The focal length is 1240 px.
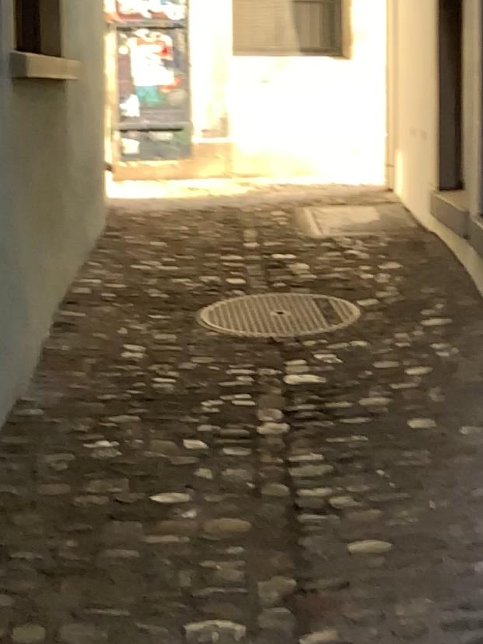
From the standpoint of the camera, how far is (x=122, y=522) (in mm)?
3234

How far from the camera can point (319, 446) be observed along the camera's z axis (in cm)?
372

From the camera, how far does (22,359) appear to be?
14.8ft

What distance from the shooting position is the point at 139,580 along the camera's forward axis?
293cm
